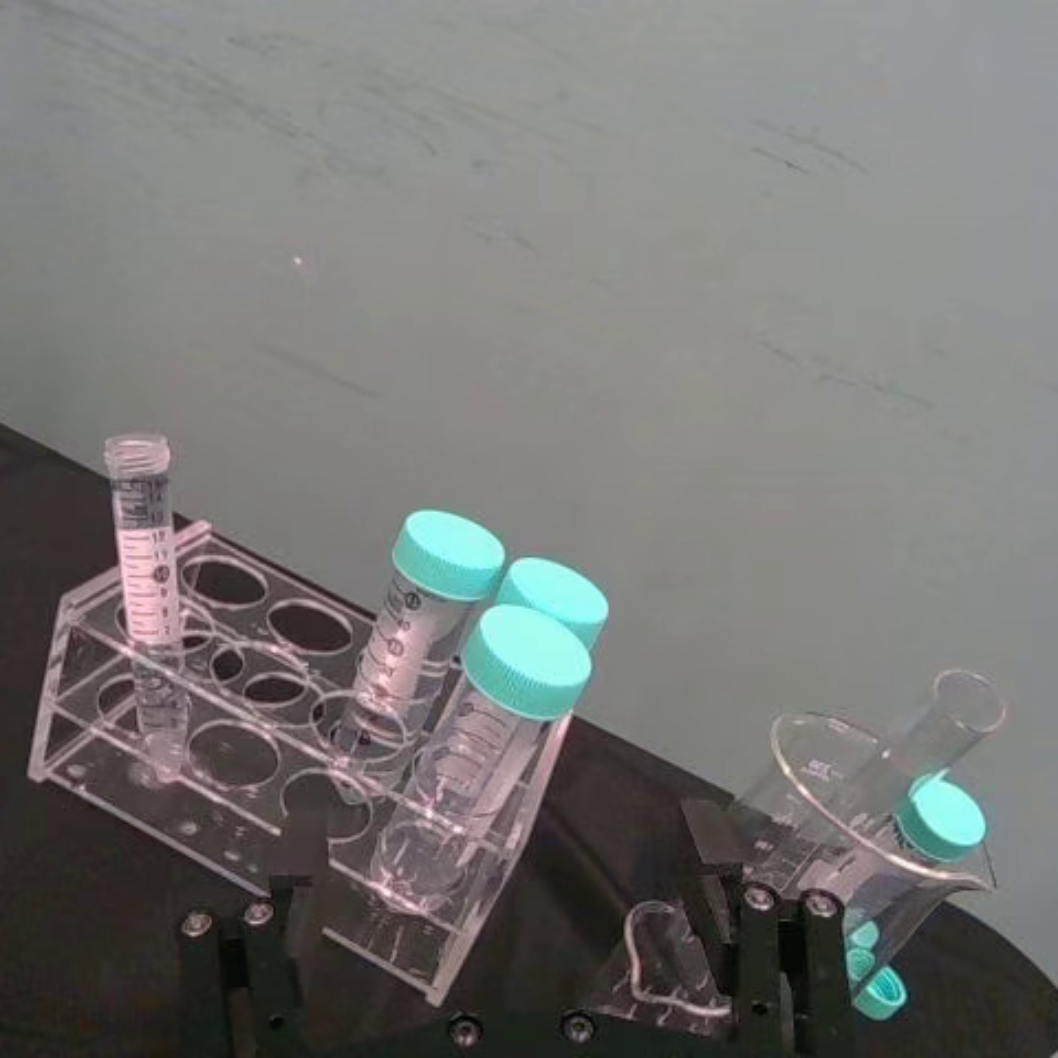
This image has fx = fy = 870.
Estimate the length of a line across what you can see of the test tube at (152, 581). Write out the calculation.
Actual span ~ 11.1 cm
Edge pixels: (135, 435), (175, 777)
Span in pixels = sqrt((175 - 135)**2 + (777 - 435)**2) = 344 px
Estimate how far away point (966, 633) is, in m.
0.728
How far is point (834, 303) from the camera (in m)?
0.670
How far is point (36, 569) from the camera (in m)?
0.380
